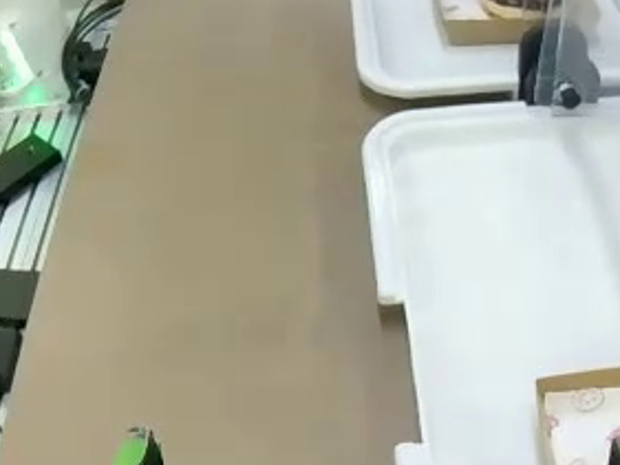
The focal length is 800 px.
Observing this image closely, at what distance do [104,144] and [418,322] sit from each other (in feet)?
1.060

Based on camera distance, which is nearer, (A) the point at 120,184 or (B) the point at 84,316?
(B) the point at 84,316

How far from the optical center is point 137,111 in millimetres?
681

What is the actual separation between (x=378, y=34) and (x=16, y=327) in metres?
0.428

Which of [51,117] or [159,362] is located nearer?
[159,362]

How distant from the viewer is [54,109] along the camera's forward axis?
0.949 m

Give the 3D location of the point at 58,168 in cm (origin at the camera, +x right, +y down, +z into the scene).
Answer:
(-28.5, -7.2, 87.6)

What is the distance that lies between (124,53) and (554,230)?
449 millimetres

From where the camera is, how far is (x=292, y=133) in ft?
2.077

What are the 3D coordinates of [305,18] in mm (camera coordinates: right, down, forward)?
(-5, -206, 754)

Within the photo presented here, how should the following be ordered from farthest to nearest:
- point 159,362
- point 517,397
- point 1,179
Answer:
point 1,179, point 159,362, point 517,397

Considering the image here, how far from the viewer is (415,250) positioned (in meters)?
0.527

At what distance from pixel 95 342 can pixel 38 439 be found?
7.7 cm

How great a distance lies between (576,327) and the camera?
0.466 meters

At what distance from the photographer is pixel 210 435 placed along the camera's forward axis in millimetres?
450

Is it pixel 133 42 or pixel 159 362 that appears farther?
pixel 133 42

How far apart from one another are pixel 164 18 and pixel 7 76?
281 millimetres

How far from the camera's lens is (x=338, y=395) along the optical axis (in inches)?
18.07

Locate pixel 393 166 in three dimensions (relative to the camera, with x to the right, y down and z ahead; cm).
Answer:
(6.0, -4.8, 57.2)

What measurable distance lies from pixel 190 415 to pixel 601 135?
368 mm

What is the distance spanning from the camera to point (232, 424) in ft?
1.490

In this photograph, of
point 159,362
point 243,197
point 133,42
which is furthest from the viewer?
point 133,42

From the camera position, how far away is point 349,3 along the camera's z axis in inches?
30.35
